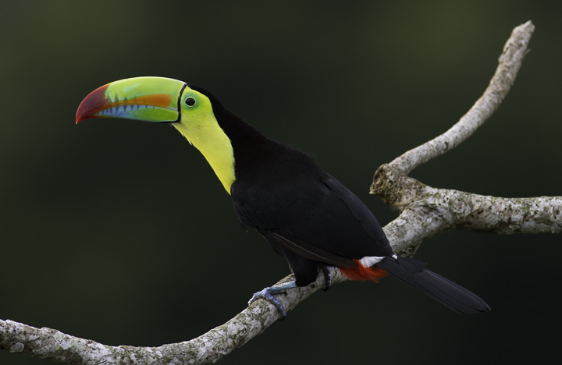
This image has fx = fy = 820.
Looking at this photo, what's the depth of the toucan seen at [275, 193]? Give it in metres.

0.910 m

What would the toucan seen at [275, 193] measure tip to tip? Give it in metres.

0.490 m

